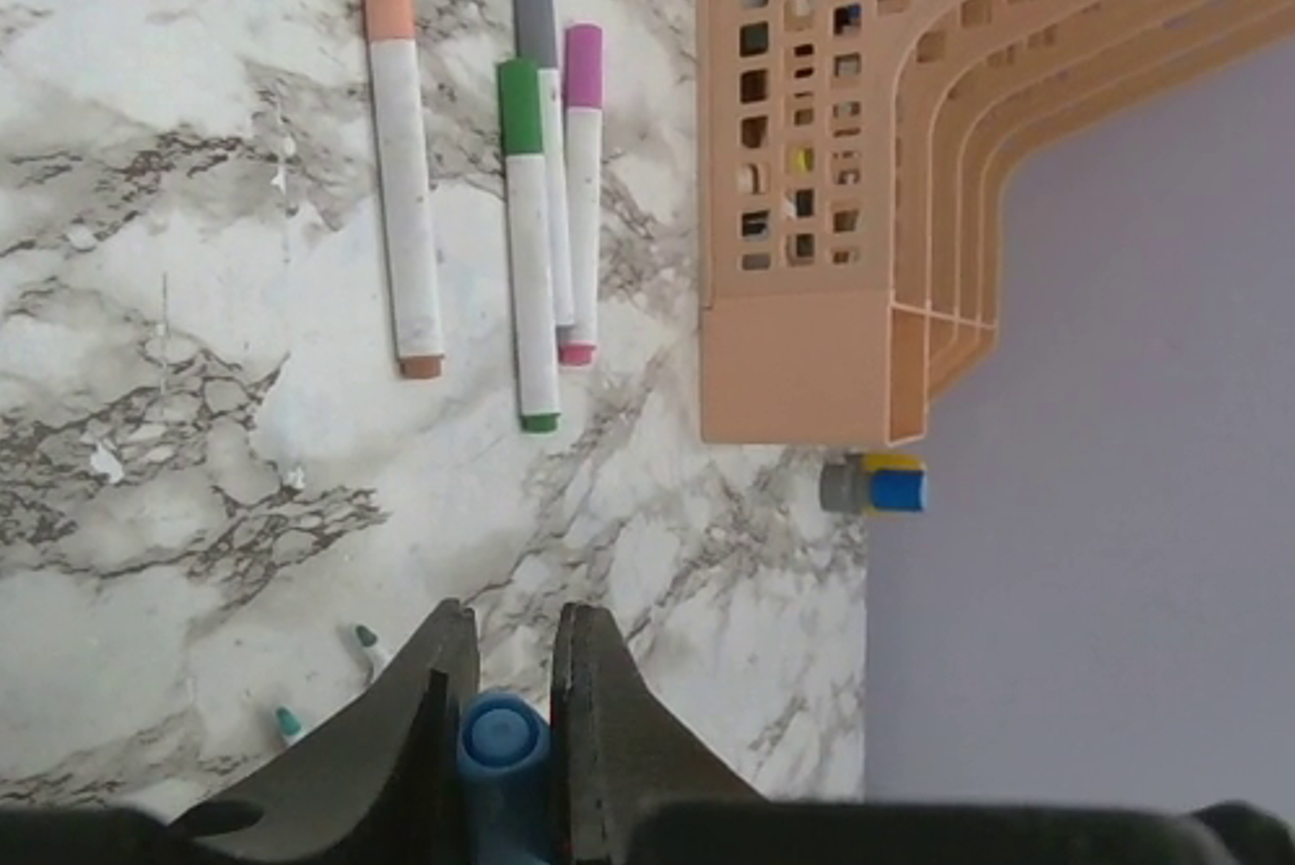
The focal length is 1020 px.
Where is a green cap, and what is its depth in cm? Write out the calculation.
Location: (517, 76)
Endpoints: (517, 58), (522, 154)
Span in pixels = √((522 - 517)² + (154 - 58)²) = 96 px
Real span ≈ 3.1 cm
Distance = focal length · real span / span in pixels = 1020 · 3.1 / 96 = 32.9 cm
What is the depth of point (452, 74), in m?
0.313
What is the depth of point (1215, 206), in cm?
66.1
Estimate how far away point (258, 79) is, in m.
0.247
